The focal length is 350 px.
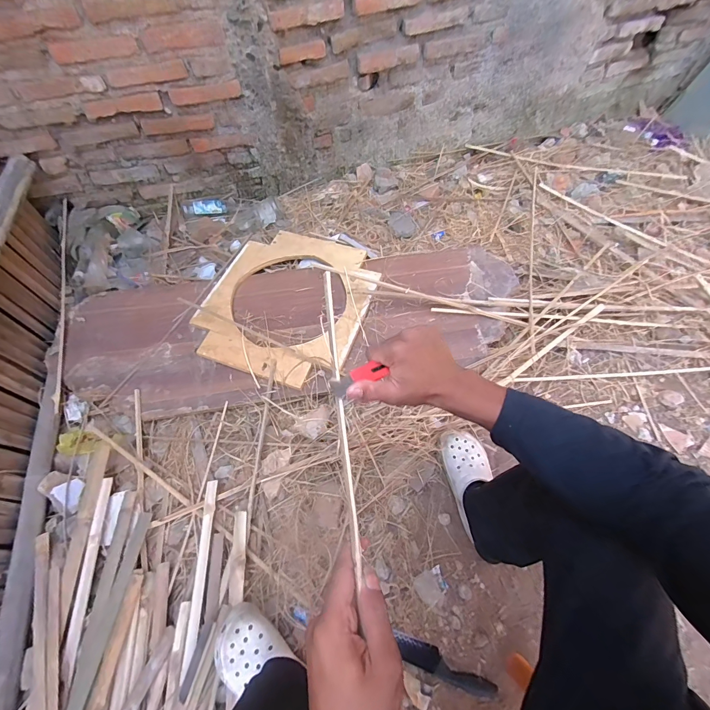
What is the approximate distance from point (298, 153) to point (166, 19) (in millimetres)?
460

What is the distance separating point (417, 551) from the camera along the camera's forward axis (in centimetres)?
76.0

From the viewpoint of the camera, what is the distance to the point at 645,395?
907 millimetres

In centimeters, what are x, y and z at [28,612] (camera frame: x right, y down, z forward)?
(-60.7, 47.7, 64.8)

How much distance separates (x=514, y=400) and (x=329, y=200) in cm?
111.1

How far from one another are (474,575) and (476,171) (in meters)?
1.371

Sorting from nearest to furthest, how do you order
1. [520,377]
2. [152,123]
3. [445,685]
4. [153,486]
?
1. [445,685]
2. [153,486]
3. [520,377]
4. [152,123]

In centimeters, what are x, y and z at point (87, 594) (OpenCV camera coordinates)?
(-51.3, 45.8, 66.9)

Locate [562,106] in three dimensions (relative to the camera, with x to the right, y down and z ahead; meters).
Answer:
(0.828, -0.990, 1.390)

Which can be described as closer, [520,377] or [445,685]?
[445,685]

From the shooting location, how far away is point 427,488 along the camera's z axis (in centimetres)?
80.7

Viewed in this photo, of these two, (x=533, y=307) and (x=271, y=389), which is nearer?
(x=271, y=389)

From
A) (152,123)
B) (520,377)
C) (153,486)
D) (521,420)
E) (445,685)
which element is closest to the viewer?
(521,420)

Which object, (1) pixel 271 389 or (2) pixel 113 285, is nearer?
(1) pixel 271 389

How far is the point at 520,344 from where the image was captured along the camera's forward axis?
0.907 meters

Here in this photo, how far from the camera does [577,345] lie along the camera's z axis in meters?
0.968

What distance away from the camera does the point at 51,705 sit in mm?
573

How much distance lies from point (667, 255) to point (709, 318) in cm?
27.3

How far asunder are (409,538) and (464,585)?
0.458ft

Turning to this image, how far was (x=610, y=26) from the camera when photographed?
1.229 meters

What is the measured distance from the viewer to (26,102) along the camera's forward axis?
94.5 centimetres

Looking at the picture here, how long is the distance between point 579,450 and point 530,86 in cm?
150.8

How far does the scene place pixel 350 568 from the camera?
11.51 inches
